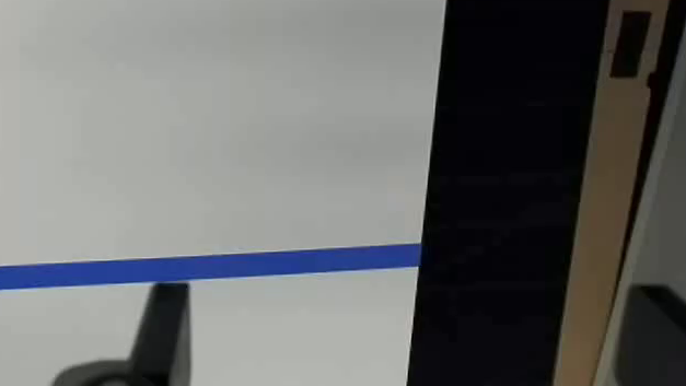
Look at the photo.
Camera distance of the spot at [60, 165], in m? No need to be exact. About 0.58 m.
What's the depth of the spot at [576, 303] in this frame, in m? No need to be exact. Looks like 1.69 m.
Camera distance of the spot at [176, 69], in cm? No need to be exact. The camera is 56 cm from the spot at [176, 69].
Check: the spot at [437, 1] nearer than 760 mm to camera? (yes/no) Yes
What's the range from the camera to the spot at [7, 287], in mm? That's 627 mm.
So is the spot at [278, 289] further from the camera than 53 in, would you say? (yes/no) No
